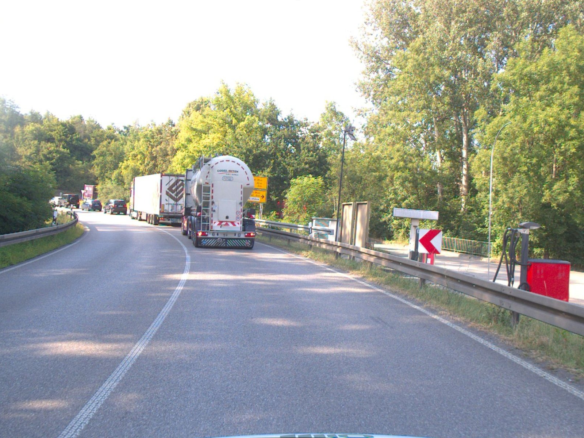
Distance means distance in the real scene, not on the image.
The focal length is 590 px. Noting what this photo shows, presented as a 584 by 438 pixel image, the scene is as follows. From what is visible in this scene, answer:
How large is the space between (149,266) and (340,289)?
6.20 meters

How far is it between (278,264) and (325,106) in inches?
1913

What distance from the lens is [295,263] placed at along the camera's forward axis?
18.7 m

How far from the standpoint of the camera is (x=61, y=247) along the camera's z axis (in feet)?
74.0

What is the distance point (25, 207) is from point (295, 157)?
3668 centimetres

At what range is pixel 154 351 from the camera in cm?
643

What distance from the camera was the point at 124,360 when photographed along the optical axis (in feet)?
20.0

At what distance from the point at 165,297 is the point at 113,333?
2980mm

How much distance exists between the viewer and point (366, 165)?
39.0m

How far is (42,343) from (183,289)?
4.68 m

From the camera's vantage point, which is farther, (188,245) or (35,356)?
(188,245)

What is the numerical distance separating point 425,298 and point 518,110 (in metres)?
31.0

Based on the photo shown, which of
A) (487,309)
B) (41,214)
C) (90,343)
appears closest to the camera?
(90,343)

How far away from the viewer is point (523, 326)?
795 centimetres

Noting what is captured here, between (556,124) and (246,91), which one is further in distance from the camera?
(246,91)

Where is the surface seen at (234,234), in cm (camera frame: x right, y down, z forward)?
(-235, 63, 2425)

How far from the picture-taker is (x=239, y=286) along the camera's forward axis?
12.1 m

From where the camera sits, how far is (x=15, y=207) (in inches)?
807

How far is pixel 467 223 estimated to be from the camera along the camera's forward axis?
49000mm

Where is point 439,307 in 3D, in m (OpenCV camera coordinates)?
(2.48, 1.41, 9.91)

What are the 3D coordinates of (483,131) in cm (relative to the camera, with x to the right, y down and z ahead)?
(1328, -574, 4074)

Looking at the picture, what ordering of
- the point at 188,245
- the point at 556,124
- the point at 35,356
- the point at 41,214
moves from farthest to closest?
the point at 556,124
the point at 188,245
the point at 41,214
the point at 35,356

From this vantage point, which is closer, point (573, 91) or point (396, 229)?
point (573, 91)
